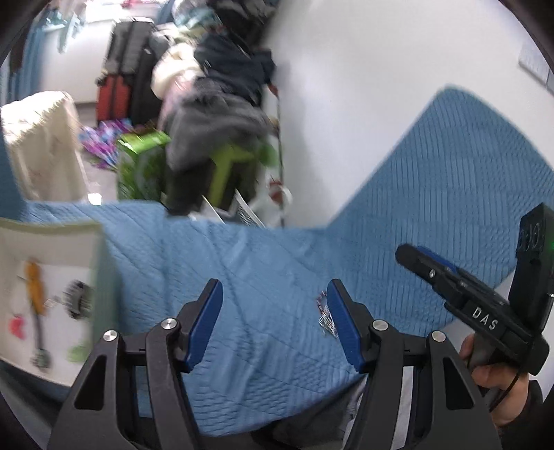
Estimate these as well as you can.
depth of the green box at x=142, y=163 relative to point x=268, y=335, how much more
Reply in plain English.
I'd say 30 cm.
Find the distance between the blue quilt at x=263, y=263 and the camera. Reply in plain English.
Somewhere near 39 cm.
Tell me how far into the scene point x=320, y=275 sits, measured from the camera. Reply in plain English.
Point x=320, y=275 sits about 44 cm away.
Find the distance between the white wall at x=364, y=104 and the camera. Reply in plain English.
About 49 cm from the camera.
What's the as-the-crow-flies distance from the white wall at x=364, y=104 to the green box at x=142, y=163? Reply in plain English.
72 cm or so.
